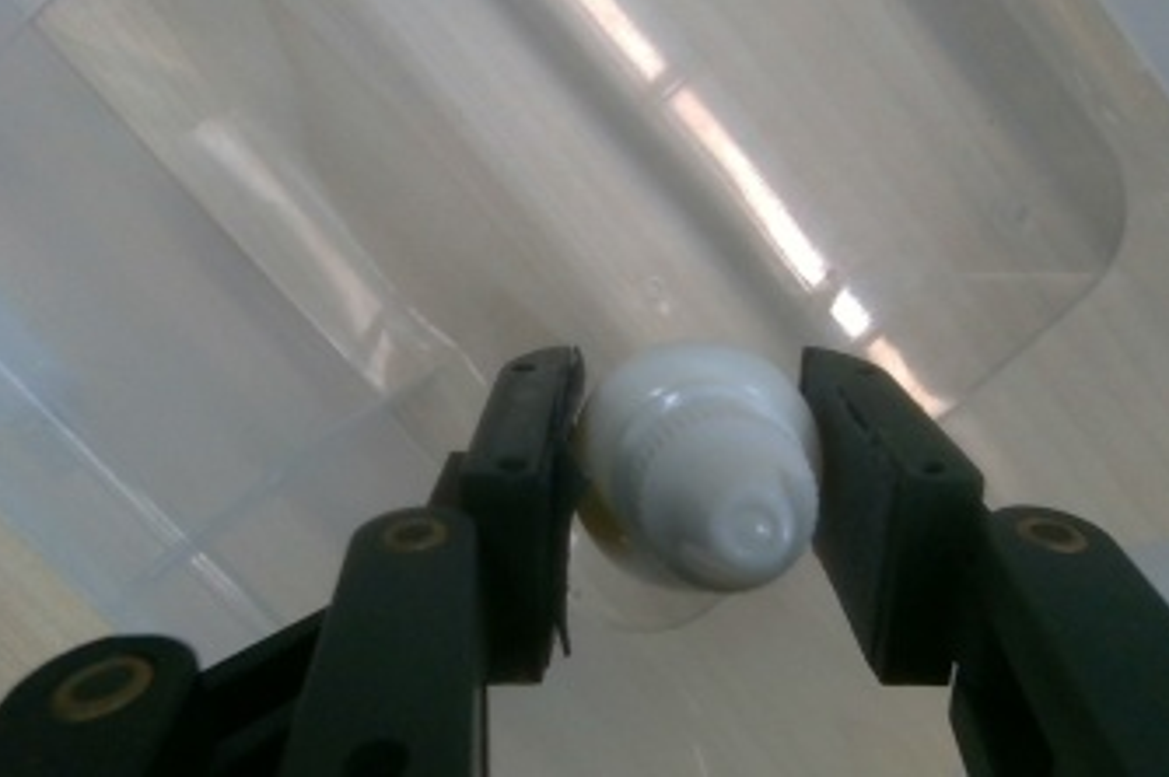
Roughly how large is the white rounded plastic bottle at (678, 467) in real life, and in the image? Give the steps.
Actual span ≈ 2.7 cm
Edge pixels: (582, 467), (817, 467)
Span in the image = 817 − 582 = 235 px
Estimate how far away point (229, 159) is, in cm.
17.9
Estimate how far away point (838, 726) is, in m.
0.206
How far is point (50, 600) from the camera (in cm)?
19.4
